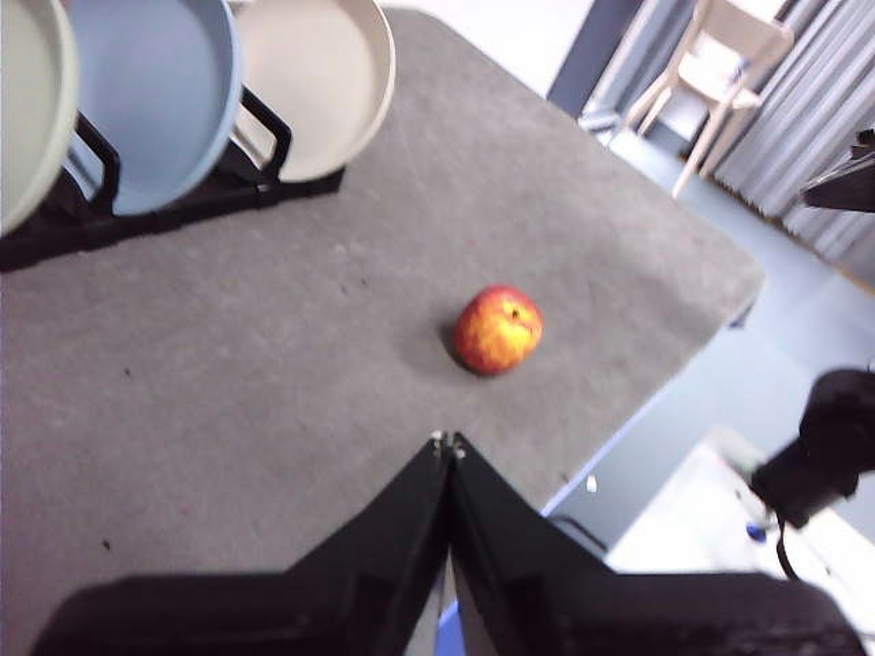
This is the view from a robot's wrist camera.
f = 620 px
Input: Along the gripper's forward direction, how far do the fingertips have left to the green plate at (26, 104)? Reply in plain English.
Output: The forward offset of the green plate from the gripper's fingertips along the tool axis is 31.4 cm.
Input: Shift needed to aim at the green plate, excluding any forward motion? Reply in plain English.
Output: Centering the claw on the green plate means moving it 27.4 cm to the left and 6.8 cm up.
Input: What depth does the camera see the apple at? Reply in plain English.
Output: Along the camera's viewing axis, the apple is 51.1 cm out.
